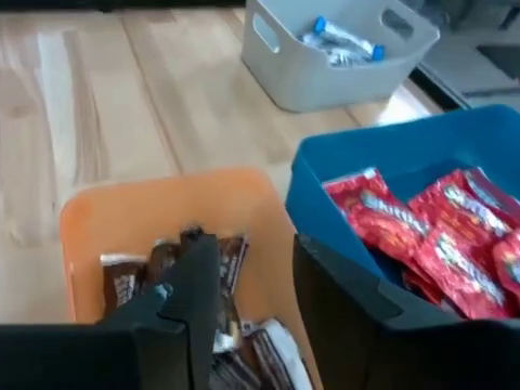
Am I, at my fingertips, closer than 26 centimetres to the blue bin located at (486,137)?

no

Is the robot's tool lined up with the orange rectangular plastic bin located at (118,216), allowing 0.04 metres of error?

no

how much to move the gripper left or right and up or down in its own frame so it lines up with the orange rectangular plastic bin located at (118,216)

left: 8.3 centimetres and down: 3.7 centimetres

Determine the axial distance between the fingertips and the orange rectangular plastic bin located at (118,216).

10.8 centimetres

